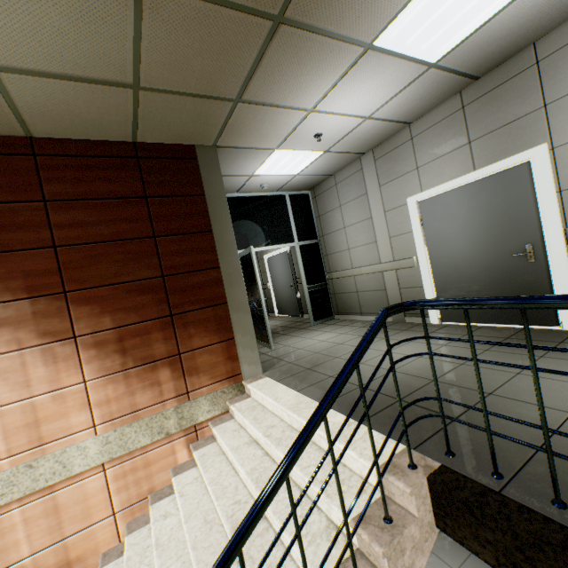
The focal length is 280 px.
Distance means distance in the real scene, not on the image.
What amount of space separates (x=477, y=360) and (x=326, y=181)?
19.0ft

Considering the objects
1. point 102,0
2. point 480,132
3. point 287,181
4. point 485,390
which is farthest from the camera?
point 287,181

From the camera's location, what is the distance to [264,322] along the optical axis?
538 cm

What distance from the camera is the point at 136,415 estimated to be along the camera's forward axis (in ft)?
10.9

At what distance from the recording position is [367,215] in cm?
570

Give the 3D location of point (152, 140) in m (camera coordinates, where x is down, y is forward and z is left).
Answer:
(-1.79, 3.55, 1.65)

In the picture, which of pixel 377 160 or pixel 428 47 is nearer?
pixel 428 47

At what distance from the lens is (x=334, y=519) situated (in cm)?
186

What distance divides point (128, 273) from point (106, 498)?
2.49 m

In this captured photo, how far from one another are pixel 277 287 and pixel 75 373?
694 centimetres

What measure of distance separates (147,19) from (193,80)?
0.67 meters

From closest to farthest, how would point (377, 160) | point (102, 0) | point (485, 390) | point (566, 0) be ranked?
point (102, 0) < point (485, 390) < point (566, 0) < point (377, 160)

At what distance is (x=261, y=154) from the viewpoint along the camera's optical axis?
4566 mm

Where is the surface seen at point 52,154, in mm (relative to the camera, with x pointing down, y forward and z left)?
(-1420, 3123, 2542)

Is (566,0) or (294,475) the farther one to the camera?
(566,0)

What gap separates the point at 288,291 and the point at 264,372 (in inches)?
199

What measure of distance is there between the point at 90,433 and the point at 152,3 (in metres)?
3.91

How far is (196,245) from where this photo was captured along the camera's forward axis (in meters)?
3.79

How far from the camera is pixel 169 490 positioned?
130 inches

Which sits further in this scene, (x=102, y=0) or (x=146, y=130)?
(x=146, y=130)

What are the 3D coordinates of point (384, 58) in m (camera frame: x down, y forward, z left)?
(-2.32, 2.92, -1.04)

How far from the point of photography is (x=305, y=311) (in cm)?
840

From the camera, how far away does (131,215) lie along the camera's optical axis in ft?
11.3
